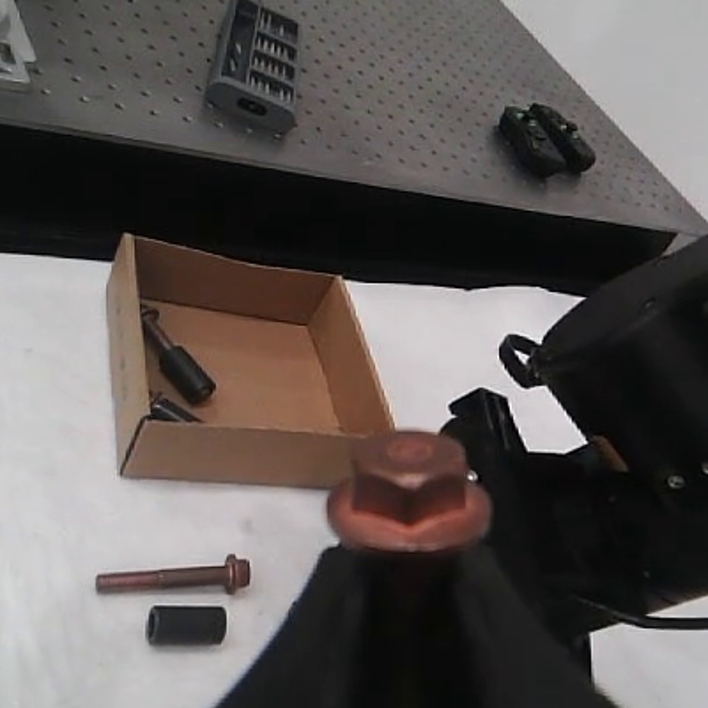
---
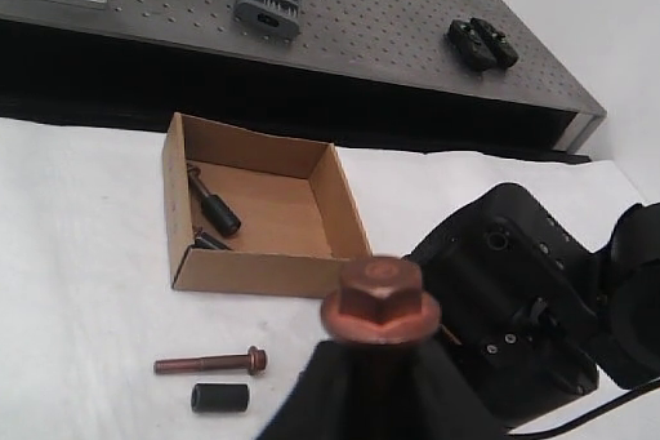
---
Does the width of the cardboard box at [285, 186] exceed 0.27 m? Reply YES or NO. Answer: NO
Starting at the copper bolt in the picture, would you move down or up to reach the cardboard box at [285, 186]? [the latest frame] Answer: up
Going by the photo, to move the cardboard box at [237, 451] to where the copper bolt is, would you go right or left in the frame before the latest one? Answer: right
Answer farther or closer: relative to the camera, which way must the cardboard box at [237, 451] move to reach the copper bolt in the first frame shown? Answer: closer
